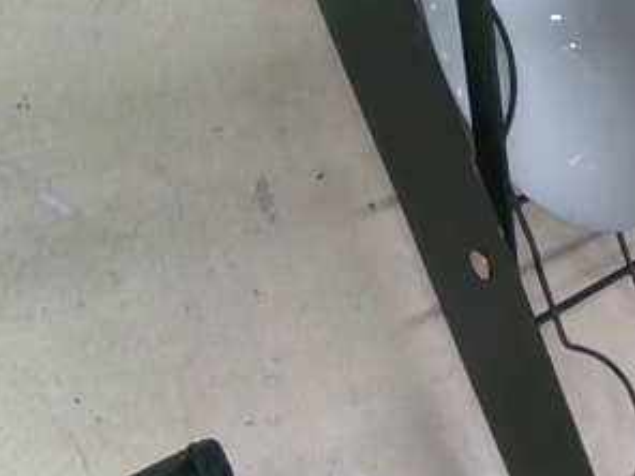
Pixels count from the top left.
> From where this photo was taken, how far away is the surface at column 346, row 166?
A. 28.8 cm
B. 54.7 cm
A
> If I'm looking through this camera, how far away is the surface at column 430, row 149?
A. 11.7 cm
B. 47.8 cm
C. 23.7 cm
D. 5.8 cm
C
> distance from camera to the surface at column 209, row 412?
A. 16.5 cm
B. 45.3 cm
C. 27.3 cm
C
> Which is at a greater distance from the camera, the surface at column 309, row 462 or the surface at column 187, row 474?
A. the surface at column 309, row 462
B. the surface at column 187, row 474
A
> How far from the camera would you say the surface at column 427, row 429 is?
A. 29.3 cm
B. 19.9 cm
A
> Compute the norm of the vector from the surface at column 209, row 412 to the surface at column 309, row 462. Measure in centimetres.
3.3 cm
